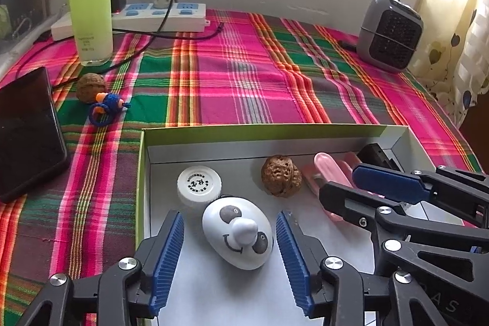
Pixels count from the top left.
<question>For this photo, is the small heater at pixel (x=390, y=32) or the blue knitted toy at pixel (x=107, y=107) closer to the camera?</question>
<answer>the blue knitted toy</answer>
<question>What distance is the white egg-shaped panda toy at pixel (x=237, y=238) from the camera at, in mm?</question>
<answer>121 millimetres</answer>
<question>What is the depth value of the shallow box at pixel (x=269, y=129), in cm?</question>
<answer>16.2 centimetres</answer>
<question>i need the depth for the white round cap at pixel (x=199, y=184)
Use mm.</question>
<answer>142 millimetres</answer>
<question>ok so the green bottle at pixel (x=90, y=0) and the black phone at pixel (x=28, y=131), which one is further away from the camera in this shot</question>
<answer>the green bottle</answer>
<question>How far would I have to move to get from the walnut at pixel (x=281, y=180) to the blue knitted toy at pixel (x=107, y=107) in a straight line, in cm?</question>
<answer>14.7 centimetres</answer>
